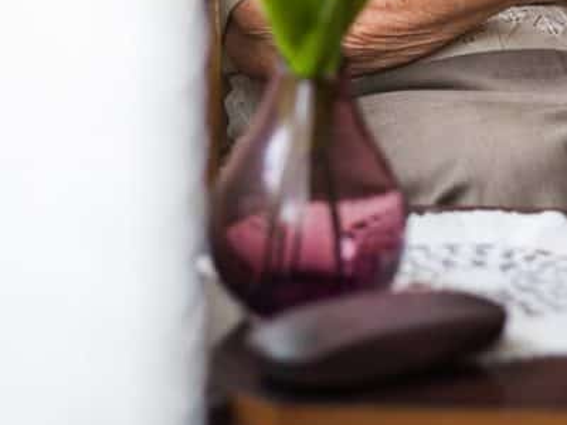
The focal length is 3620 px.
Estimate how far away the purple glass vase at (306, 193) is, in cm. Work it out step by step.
Edges: (288, 73), (288, 309)
Physical span ≈ 15.1 cm
Span in pixels = 309 - 73 = 236 px
Depth = focal length · physical span / span in pixels = 3620 · 15.1 / 236 = 231.6 cm
